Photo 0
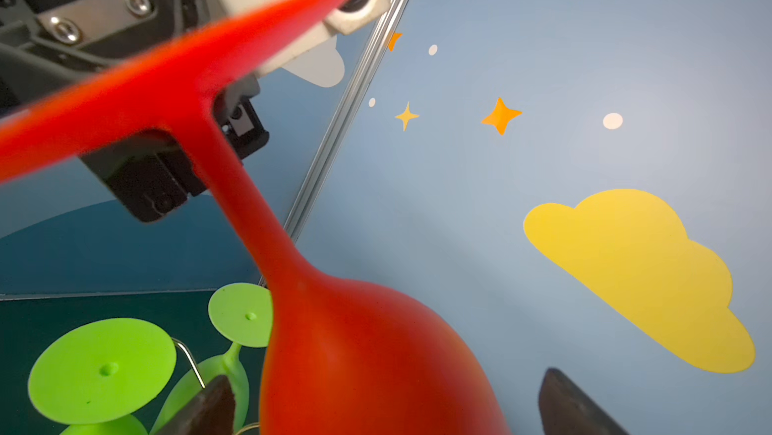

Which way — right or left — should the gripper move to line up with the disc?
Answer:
left
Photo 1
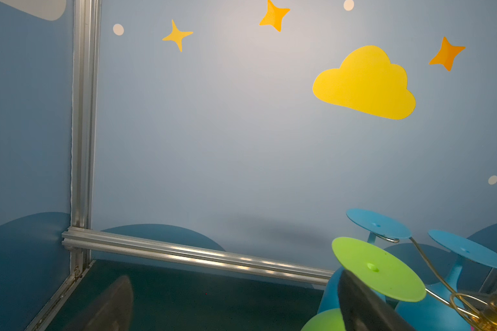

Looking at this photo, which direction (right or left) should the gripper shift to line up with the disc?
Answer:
right
